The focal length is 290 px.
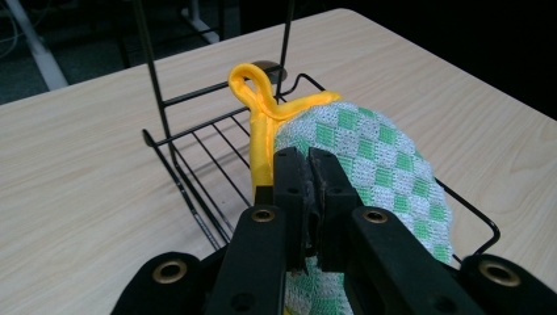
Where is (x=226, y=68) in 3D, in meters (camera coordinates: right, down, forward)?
(-0.059, -0.104, 0.334)

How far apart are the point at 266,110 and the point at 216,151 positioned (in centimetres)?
12.4

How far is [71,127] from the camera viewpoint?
0.820 ft

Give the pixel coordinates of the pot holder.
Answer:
(382, 172)

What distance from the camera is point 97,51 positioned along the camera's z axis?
4.427 feet

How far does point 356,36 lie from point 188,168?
0.331 metres

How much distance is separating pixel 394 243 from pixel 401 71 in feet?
1.198

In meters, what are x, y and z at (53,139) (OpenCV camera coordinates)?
(-0.190, -0.015, 0.239)

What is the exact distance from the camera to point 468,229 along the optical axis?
231mm

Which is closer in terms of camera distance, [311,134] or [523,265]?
[311,134]

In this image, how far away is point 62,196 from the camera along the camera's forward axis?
0.208 meters

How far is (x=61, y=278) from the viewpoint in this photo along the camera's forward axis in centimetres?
17.3

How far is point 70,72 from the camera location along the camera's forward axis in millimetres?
1233

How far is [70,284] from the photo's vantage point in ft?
0.564

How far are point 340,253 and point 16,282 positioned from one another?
20.0cm

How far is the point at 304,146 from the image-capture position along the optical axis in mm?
126

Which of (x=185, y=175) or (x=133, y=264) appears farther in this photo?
(x=185, y=175)

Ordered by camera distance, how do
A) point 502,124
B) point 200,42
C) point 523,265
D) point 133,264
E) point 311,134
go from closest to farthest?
1. point 311,134
2. point 133,264
3. point 523,265
4. point 502,124
5. point 200,42
